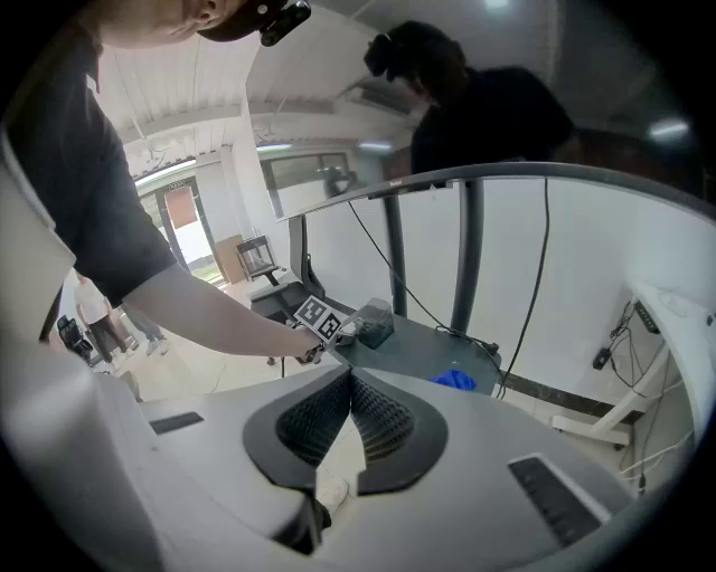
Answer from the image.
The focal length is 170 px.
camera to pixel (232, 150) distance pls
Report lengths in cm. Round it. Just the number. 232
Are the camera and pixel (413, 134) separated by more than 10 cm? Yes
Straight-line distance, pixel (339, 279) to pixel (470, 226), in cm? Round it. Just the number. 123
